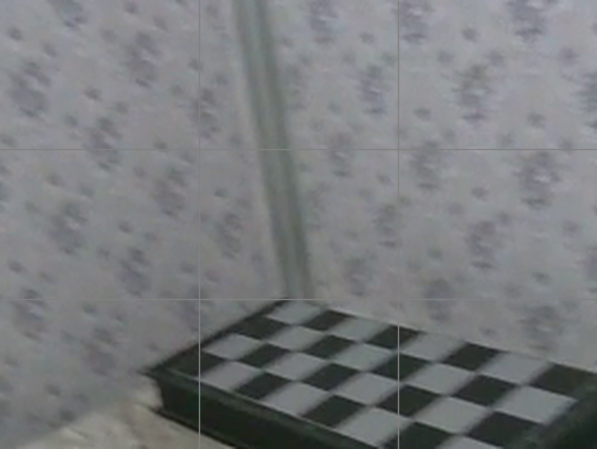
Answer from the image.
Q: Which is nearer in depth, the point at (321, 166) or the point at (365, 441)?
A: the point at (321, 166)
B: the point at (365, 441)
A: B
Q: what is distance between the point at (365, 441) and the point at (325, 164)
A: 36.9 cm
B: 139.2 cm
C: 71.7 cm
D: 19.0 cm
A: A
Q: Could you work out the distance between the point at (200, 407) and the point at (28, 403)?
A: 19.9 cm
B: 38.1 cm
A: A
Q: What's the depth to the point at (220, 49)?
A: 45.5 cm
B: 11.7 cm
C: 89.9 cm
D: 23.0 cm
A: C
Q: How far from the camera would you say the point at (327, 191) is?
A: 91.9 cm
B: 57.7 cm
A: A
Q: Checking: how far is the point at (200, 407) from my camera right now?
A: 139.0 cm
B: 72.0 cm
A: B
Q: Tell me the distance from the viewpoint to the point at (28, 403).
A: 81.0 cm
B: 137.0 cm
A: A
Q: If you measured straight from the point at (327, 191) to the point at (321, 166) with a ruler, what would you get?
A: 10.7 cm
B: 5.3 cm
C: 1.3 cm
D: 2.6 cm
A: D
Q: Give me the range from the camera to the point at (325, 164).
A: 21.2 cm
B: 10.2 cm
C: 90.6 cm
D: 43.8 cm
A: C
